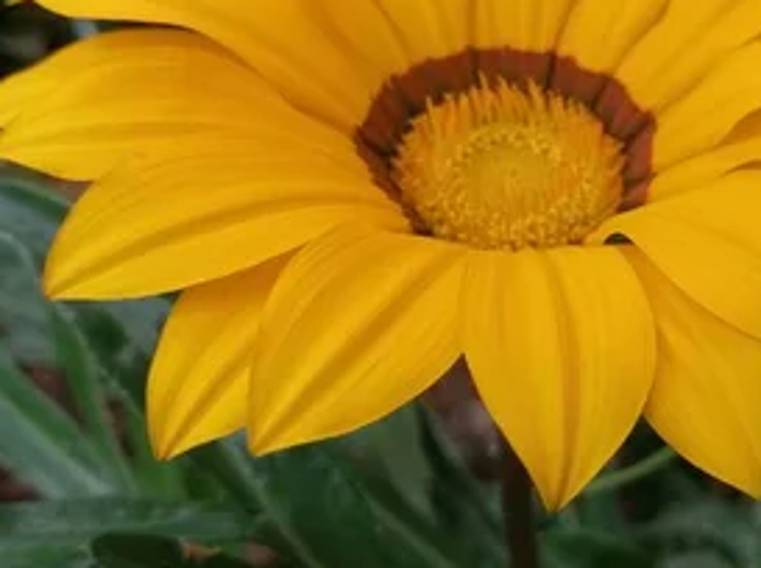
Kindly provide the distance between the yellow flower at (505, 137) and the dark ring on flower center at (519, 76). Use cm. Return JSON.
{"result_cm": 0.8}

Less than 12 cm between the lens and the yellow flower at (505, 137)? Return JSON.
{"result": false}

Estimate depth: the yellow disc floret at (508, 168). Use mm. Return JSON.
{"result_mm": 207}

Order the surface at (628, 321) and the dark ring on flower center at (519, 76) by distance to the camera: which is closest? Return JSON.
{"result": "surface at (628, 321)"}

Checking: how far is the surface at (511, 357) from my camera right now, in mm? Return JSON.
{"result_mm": 175}

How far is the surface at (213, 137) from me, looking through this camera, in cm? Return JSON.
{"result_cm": 18.8}

